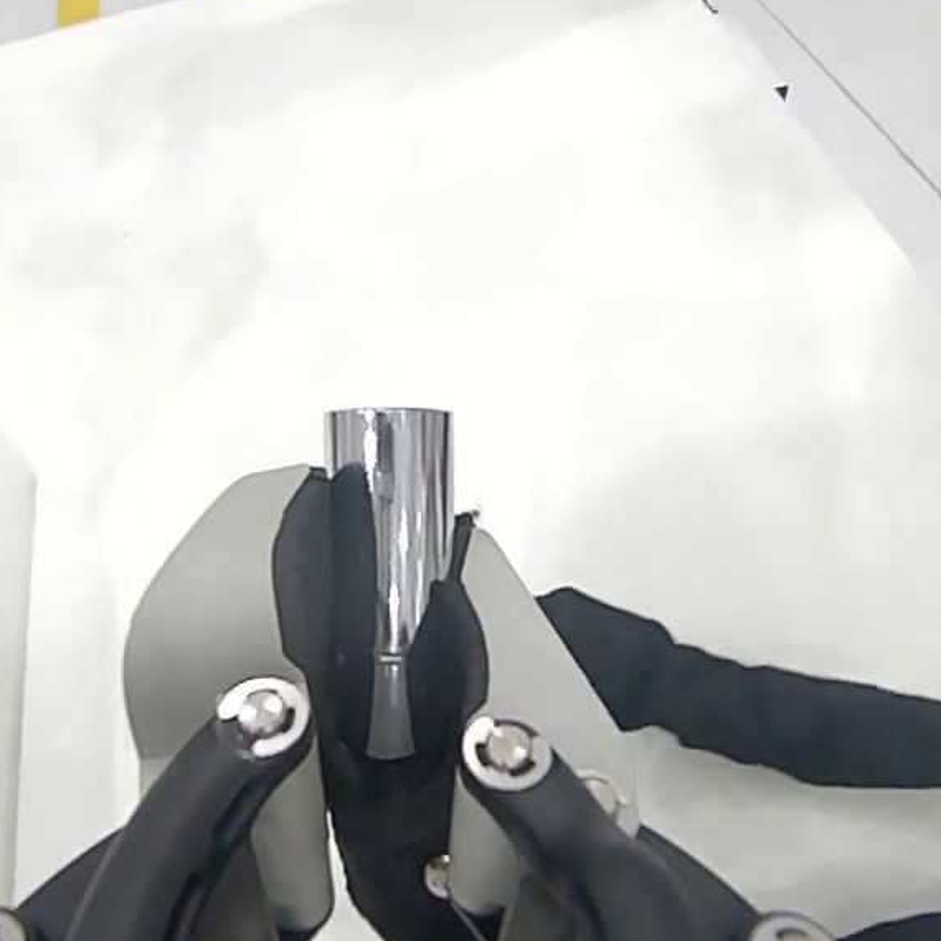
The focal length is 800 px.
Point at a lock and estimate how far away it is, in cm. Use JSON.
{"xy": [392, 560], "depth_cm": 11.2}
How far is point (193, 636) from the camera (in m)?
0.095
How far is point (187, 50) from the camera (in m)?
0.480
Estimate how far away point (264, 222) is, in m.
0.397
